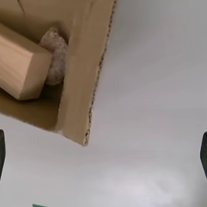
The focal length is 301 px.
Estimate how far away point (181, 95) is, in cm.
35.0
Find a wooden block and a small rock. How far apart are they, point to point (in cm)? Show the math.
Wooden block: pixel (4, 57), depth ≈ 35.3 cm
Small rock: pixel (55, 55), depth ≈ 36.7 cm
Difference across the image ≈ 5.8 cm
Depth difference = 36.7 - 35.3 = 1.4 cm
Straight-line distance = sqrt(difference across the image^2 + depth difference^2) = sqrt(5.8^2 + 1.4^2) = 6.0 cm
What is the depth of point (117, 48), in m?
0.37
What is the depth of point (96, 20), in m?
0.22
